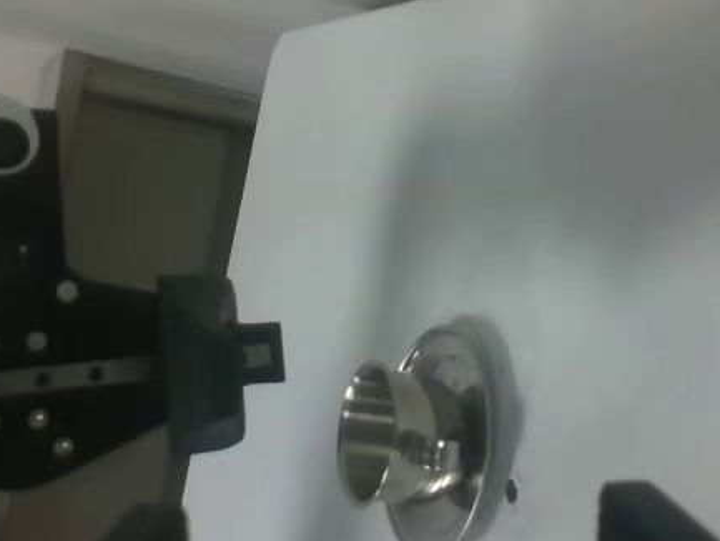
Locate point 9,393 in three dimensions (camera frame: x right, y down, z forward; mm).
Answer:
(-91, 32, 263)

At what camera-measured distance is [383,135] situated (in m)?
0.579

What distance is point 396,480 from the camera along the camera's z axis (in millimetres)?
406

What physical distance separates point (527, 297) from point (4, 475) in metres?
0.218

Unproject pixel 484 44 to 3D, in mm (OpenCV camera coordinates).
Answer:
(59, -107, 481)

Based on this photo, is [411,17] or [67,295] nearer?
[67,295]

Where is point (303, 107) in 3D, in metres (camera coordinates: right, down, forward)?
(-0.041, -0.118, 0.732)

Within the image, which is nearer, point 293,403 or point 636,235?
point 636,235

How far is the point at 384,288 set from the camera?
1.775ft

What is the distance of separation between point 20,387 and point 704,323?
7.86 inches

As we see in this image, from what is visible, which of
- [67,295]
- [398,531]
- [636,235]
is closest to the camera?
[67,295]

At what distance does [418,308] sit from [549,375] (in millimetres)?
125

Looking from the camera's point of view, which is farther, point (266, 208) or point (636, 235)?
point (266, 208)

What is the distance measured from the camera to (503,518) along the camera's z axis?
393 millimetres

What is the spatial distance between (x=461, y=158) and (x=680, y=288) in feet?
0.582

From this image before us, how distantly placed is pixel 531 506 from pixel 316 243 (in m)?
0.311

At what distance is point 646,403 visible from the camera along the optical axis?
1.080ft

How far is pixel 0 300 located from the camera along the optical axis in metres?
0.263

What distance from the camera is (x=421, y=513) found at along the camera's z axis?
0.435 m

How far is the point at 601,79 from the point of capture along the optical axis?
38.7cm

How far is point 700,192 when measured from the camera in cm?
32.4

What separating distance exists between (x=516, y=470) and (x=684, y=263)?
11.1 cm

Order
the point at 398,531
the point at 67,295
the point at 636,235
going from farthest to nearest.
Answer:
the point at 398,531 > the point at 636,235 > the point at 67,295
